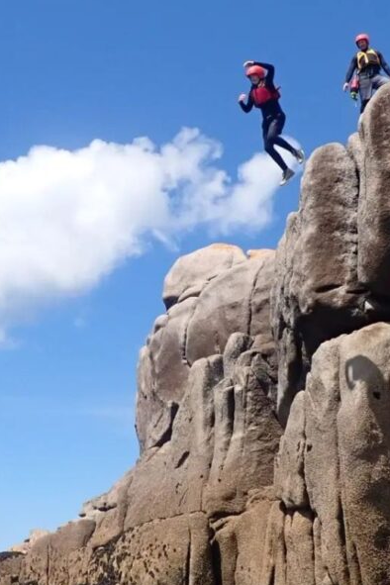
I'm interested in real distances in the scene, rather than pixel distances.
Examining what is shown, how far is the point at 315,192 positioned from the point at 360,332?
2.75 m

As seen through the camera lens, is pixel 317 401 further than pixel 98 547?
No

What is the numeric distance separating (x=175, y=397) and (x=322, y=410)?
54.0 feet

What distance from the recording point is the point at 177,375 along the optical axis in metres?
32.1

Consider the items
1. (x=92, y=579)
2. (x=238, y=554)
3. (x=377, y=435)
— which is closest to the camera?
(x=377, y=435)

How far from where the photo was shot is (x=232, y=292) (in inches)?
1146

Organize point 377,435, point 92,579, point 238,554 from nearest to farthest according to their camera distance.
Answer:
point 377,435 < point 238,554 < point 92,579

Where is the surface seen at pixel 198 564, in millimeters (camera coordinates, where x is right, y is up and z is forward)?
(65, -5261, 18755)

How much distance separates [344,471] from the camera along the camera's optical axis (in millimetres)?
14999

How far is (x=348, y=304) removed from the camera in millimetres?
16581

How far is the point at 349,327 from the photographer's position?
16.9m

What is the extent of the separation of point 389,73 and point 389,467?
311 inches

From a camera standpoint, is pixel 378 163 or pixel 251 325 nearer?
pixel 378 163

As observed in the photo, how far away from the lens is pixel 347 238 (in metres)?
16.8

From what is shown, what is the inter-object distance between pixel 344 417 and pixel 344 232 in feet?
11.3

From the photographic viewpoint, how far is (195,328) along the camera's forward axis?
30.6m

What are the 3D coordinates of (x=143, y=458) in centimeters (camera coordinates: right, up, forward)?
(-159, -508, 2951)

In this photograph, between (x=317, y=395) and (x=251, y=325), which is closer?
(x=317, y=395)

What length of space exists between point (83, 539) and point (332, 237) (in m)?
12.6

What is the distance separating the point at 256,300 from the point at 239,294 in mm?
1810

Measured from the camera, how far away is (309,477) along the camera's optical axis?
16.2 metres

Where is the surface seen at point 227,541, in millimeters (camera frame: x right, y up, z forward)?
(625, -4857, 18895)

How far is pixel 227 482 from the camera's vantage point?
19901 mm
